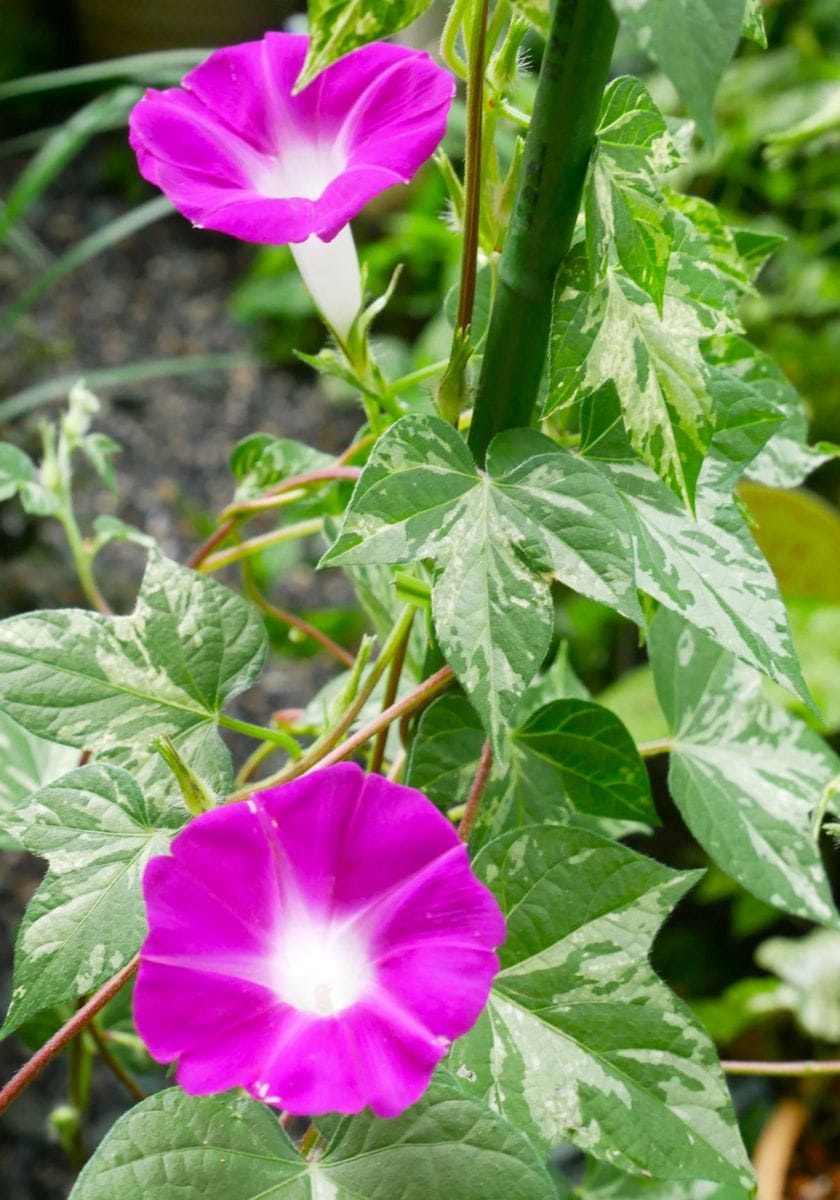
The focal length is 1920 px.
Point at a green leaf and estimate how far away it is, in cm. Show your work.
Pixel: (594, 1013)
Endpoints: (526, 833), (659, 1175)
Size in pixels = √((659 - 526)² + (1175 - 833)²) = 367 px
Physical size ≈ 5.8 cm
Depth = focal length × physical size / size in pixels = 1920 × 5.8 / 367 = 30.3 cm
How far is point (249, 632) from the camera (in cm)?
33.5
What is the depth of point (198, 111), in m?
0.313
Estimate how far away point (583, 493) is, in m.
0.289
